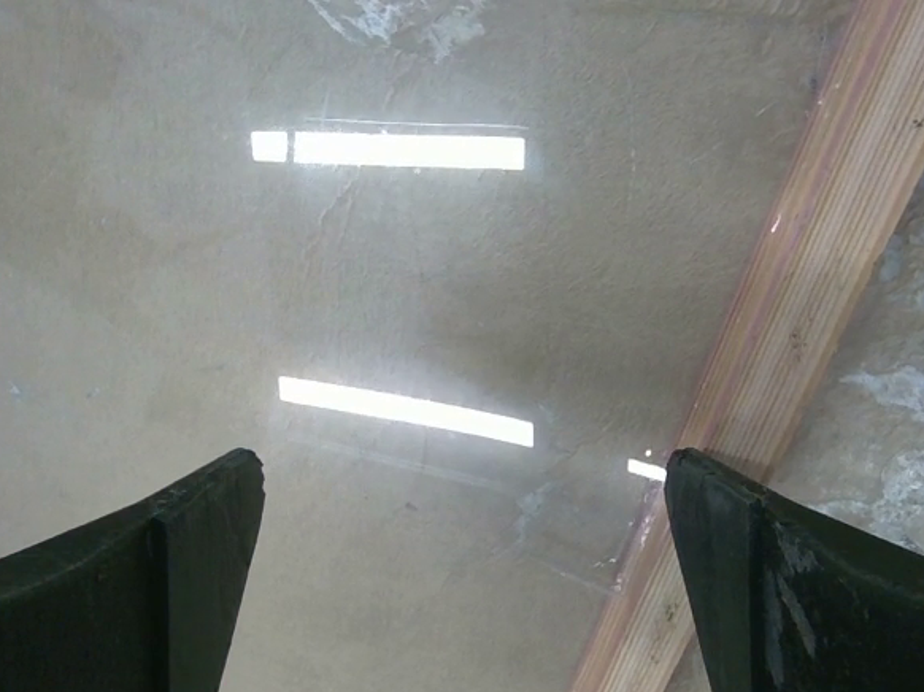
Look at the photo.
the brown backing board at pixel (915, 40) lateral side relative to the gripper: Right.
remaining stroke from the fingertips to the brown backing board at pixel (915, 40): 3.7 cm.
